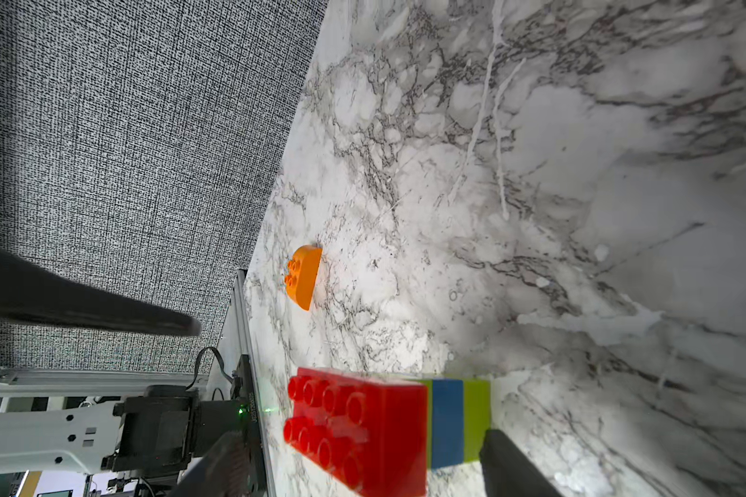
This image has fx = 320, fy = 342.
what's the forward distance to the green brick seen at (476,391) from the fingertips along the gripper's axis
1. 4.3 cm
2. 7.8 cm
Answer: 1
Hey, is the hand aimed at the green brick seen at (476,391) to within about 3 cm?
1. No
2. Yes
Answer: 1
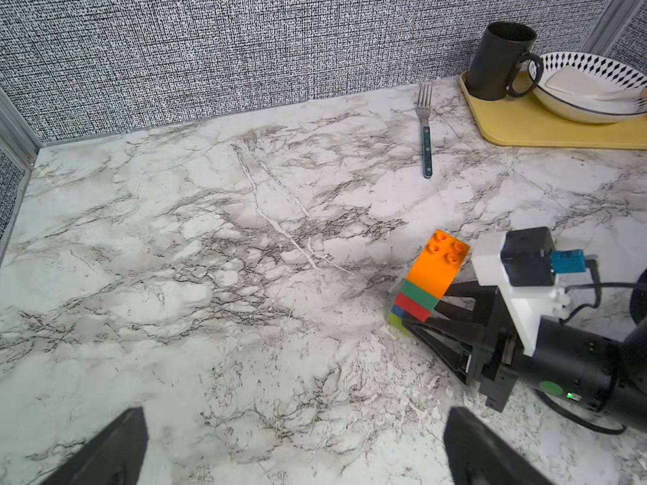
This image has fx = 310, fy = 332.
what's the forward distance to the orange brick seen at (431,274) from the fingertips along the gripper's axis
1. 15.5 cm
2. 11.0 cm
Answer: 1
